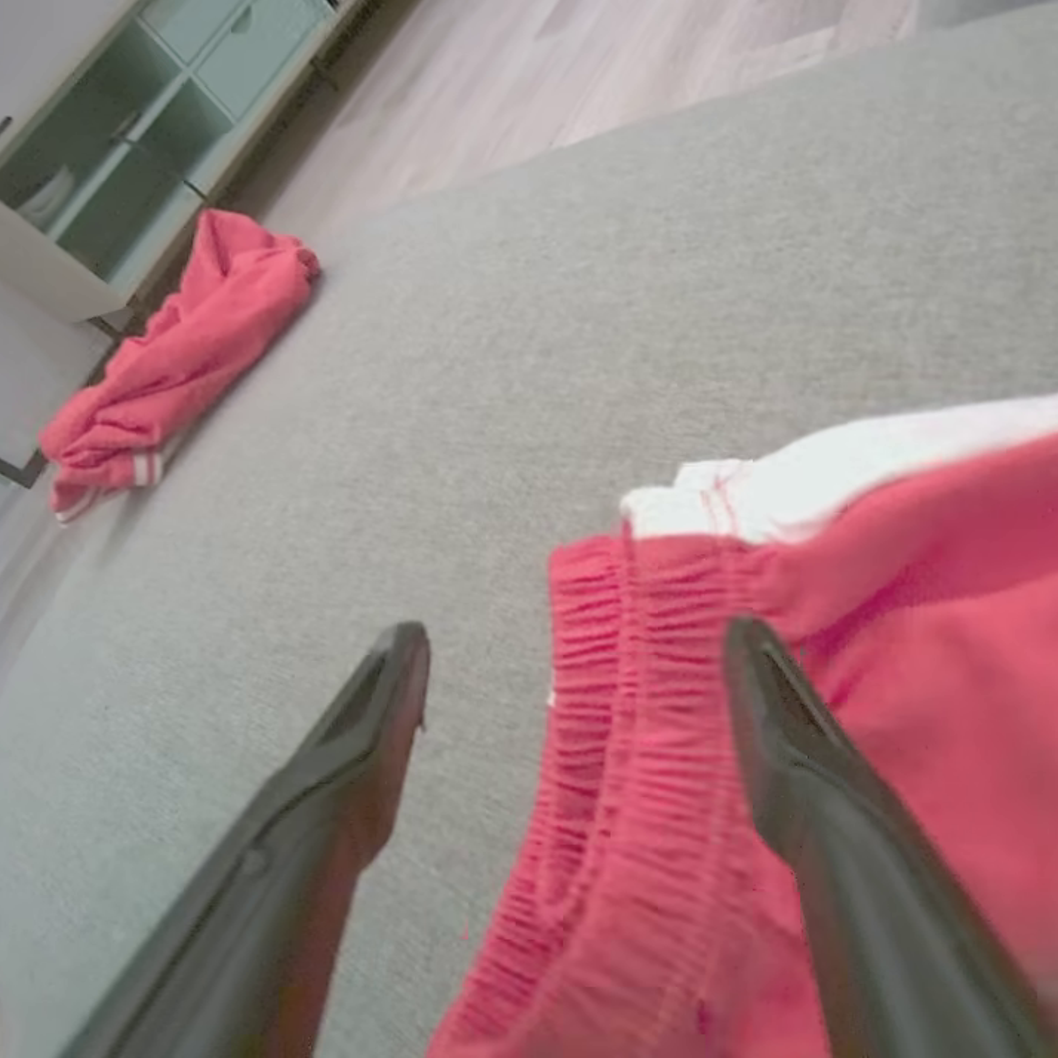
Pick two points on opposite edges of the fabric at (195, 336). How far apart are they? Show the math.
Actual span: about 22.3 cm
Endpoints: (61, 519), (272, 232)
Span in pixels = sqrt((272 - 61)^2 + (519 - 232)^2) = 356 px
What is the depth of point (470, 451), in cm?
25.3
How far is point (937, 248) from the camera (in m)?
0.184
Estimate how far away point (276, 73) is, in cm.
182.7
